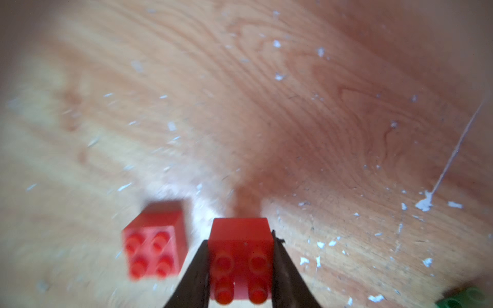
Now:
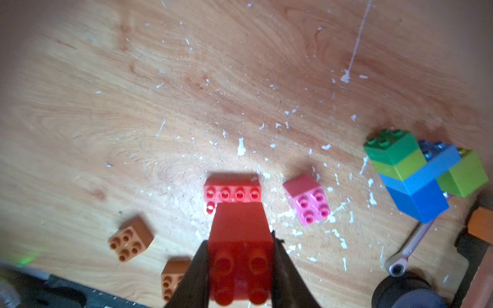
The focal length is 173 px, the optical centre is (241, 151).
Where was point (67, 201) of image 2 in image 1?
out of view
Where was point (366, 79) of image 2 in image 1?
[458, 209]
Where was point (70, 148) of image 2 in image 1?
out of view
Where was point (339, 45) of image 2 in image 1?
[422, 153]
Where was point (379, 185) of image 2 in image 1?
out of view
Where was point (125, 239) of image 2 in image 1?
out of view
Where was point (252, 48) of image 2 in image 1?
[276, 146]
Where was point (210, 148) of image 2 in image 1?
hidden
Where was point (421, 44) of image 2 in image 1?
out of view
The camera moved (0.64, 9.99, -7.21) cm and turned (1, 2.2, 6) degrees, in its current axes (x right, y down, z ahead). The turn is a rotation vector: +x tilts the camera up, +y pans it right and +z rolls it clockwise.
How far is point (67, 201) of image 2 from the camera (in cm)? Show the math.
Same point in image 1: out of view, so can't triangulate
Depth by eye ≈ 20.1 cm
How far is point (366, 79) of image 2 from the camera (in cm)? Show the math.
Same point in image 1: (458, 209)
Lens distortion: small, but non-square pixels can throw off triangulation
Depth by eye ≈ 19.6 cm
